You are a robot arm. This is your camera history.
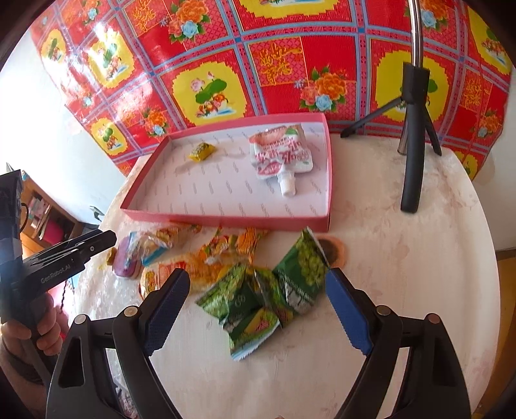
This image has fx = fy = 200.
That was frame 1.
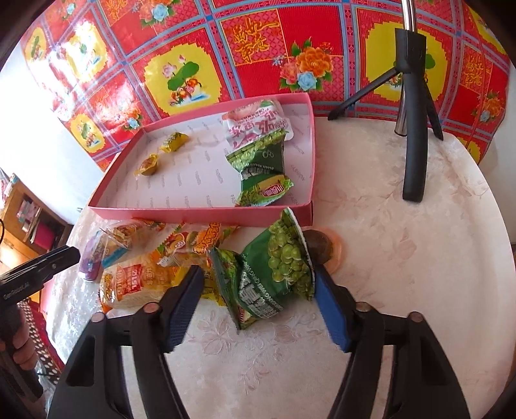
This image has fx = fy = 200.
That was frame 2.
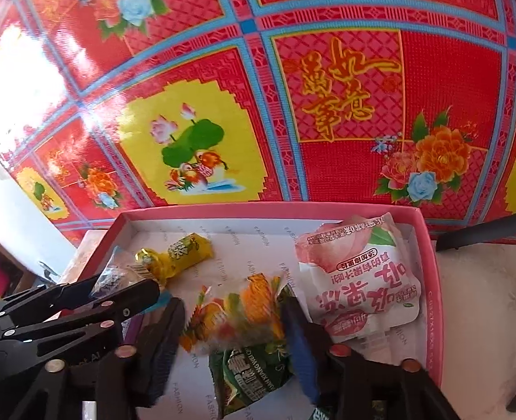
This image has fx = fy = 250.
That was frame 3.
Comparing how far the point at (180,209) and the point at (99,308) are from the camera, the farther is the point at (180,209).
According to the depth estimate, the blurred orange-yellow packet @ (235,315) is 11.5 centimetres from the camera.
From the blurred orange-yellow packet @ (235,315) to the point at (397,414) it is 8.8 centimetres.
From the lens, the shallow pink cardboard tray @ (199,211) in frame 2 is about 14.3 centimetres away.
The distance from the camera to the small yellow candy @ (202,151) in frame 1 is 28.2 centimetres.
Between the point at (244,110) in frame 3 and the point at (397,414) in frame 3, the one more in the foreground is the point at (397,414) in frame 3.
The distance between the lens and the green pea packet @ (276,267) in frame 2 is 10.5 centimetres.
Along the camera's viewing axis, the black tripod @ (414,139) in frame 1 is 14.2 centimetres out.
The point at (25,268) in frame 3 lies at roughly 111.9 centimetres from the camera.
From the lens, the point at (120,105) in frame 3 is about 15.0 centimetres away.
